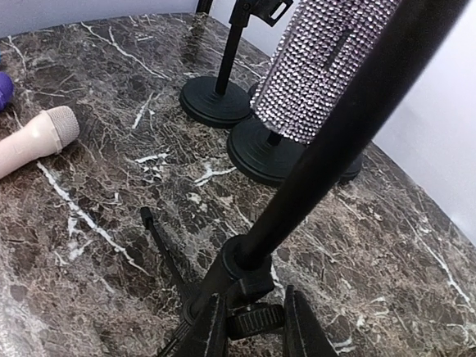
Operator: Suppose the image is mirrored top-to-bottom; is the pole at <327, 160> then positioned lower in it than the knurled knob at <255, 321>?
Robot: yes
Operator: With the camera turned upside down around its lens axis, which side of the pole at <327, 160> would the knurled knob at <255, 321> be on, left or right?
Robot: right
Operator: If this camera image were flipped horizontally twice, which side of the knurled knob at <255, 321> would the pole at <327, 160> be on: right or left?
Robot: right
